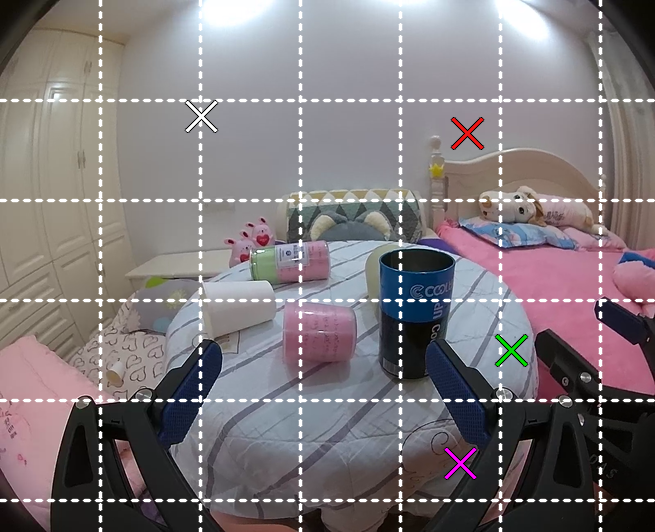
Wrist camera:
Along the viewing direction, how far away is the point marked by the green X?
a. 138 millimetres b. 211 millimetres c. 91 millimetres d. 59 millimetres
b.
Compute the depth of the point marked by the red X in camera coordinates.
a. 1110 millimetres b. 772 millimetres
a.
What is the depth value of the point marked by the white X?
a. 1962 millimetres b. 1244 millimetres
b.
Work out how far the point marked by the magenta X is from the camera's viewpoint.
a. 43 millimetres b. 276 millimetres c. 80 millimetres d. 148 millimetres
d.
